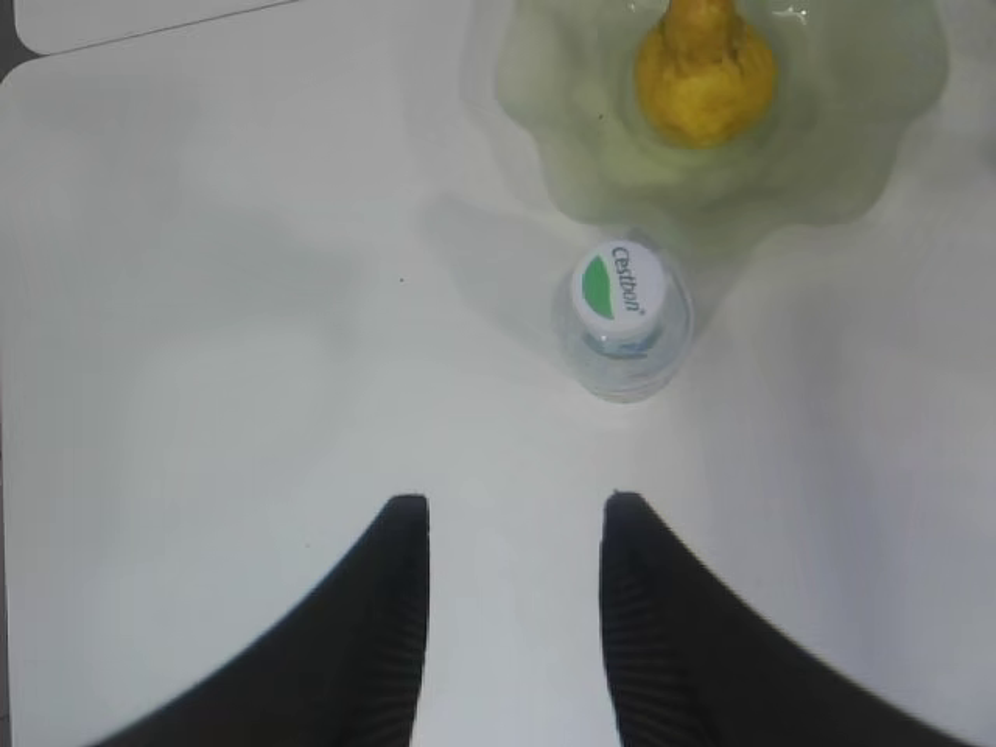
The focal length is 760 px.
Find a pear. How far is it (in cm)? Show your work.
Location: (707, 69)
Edge pixels: (635, 73), (777, 73)
Size in the image = 777 - 635 = 142 px
True size ≈ 7.0 cm
Depth = focal length · true size / size in the image = 760 · 7.0 / 142 = 37.5 cm
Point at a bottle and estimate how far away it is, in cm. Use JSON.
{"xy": [624, 319], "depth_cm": 24.9}
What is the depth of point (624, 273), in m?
0.251
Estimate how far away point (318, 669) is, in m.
0.073
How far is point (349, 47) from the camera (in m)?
0.476
